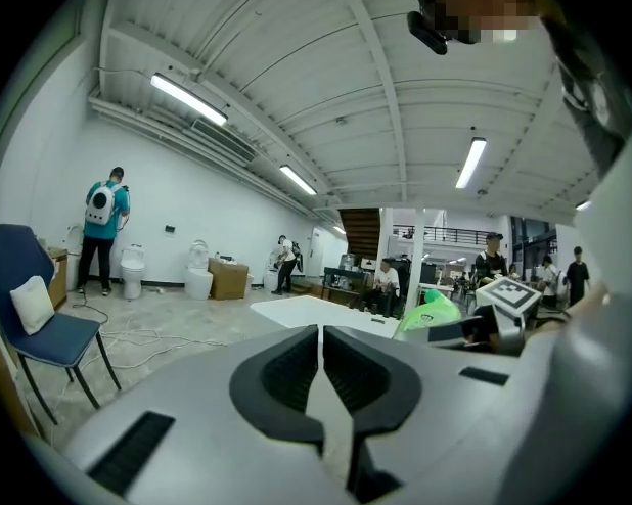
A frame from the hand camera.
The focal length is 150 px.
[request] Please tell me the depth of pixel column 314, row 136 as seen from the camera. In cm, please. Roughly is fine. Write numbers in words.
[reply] two hundred twenty-two centimetres
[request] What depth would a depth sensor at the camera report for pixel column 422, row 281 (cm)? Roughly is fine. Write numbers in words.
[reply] three hundred thirty-one centimetres
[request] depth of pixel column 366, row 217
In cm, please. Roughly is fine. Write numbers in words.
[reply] four hundred seventy-one centimetres
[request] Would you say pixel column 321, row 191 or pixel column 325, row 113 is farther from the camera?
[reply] pixel column 321, row 191
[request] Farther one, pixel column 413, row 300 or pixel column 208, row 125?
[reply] pixel column 413, row 300
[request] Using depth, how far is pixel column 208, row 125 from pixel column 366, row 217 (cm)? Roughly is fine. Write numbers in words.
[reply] four hundred fifty-seven centimetres
